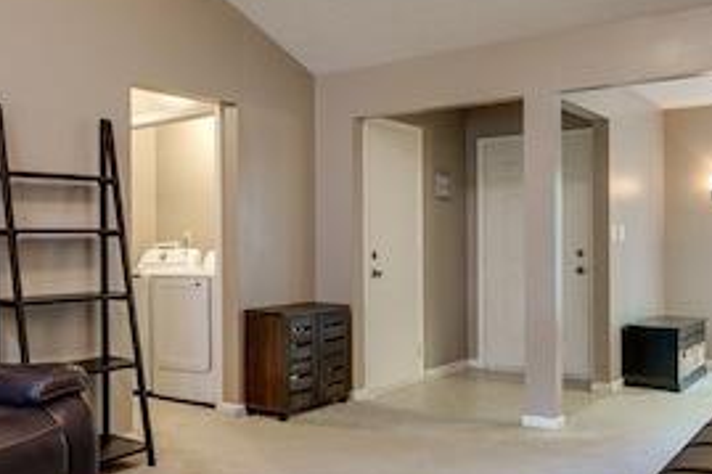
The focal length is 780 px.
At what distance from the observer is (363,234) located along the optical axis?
5.73 metres

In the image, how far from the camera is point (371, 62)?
18.2ft

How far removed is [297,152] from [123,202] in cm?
178

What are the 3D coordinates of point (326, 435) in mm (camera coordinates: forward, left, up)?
(4615, 194, -1162)

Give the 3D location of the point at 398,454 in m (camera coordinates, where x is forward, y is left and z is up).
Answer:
(4.25, -0.20, -1.16)

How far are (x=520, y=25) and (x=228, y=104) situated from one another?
1.87 m

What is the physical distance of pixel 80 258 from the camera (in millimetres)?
4069

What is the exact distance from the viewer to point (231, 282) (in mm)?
5115

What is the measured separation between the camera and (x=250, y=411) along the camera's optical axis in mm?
5152

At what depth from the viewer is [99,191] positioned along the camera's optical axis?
4119 mm

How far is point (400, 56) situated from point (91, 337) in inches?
110

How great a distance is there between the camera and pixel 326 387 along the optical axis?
5.37 meters

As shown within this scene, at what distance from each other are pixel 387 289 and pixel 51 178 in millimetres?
2916

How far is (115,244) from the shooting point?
4.42 metres

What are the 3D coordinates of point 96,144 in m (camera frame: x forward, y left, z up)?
(4.11, 1.42, 0.51)

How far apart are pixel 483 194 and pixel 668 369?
79.9 inches

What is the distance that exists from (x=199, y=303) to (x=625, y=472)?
280 cm

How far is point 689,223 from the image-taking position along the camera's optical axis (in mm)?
7271
